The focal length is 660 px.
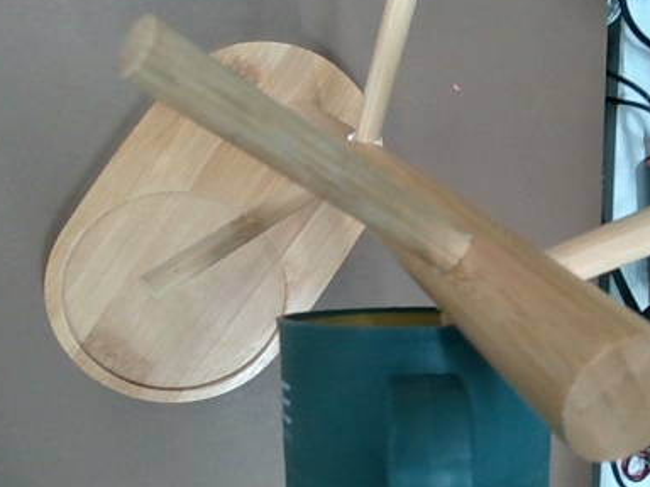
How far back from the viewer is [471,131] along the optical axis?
1.286ft

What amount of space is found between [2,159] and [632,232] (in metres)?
0.309

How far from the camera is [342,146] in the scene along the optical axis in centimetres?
11.7

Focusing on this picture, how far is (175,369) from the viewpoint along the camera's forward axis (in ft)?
1.278

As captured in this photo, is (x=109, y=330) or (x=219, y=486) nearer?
(x=109, y=330)

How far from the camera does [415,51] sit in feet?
1.213

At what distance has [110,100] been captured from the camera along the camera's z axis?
0.345m

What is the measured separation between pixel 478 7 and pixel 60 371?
0.312 meters

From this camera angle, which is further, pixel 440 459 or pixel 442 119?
pixel 442 119

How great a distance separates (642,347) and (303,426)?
0.305ft

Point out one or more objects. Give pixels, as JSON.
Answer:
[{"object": "wooden peg rack", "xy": [180, 300]}]

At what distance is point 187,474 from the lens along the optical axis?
0.425 meters

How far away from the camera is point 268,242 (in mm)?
376

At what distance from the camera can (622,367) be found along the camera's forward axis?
96 millimetres

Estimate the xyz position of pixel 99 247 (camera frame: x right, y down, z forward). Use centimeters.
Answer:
(-11.8, 0.3, 35.8)

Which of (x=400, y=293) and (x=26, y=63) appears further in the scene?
(x=400, y=293)

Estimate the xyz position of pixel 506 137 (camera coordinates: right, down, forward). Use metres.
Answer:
(0.111, -0.064, 0.399)

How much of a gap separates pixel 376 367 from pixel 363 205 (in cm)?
4.7
